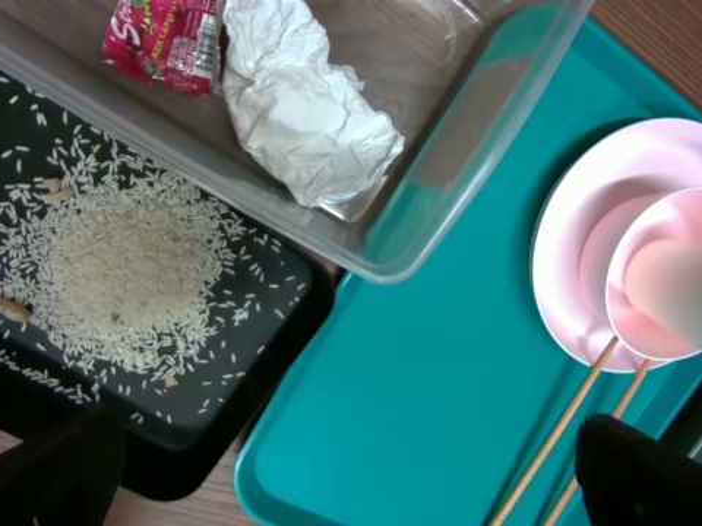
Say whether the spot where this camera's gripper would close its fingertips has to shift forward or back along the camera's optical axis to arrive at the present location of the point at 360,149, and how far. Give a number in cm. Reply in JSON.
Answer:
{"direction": "forward", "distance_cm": 16.9}

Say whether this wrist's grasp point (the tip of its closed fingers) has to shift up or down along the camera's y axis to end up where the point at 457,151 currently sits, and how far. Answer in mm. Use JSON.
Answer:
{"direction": "up", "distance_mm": 93}

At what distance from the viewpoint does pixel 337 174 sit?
271 mm

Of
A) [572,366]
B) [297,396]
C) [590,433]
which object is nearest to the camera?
[590,433]

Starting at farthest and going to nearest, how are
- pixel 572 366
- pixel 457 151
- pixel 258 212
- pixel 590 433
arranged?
1. pixel 572 366
2. pixel 457 151
3. pixel 258 212
4. pixel 590 433

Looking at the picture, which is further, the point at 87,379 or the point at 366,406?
the point at 366,406

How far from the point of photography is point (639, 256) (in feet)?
1.11

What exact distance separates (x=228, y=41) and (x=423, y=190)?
0.13 metres

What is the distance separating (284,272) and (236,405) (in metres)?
0.10

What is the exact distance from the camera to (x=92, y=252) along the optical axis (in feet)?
0.96

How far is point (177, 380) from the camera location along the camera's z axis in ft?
1.06

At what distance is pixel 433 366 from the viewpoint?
1.150 feet

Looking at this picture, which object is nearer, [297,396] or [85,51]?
[85,51]

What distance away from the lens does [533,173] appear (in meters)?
0.33

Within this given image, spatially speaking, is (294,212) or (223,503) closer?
(294,212)

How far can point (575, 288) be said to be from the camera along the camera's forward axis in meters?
0.34

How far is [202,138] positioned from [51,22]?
0.10 metres

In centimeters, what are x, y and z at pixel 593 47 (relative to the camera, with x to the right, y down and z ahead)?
(16.0, -14.3, 31.1)

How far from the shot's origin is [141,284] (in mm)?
302

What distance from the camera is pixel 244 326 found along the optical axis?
0.32 metres

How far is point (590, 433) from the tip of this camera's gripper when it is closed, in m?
0.05

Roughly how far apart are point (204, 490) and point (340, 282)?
18.7cm

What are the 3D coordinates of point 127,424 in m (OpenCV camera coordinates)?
(-0.153, 0.111, 0.325)

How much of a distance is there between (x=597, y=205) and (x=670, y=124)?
6.9cm

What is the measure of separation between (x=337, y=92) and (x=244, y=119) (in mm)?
52

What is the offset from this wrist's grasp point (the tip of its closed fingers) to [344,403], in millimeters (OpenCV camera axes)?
(-4, 69, 251)

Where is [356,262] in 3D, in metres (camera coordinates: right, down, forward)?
(0.002, 0.000, 0.225)
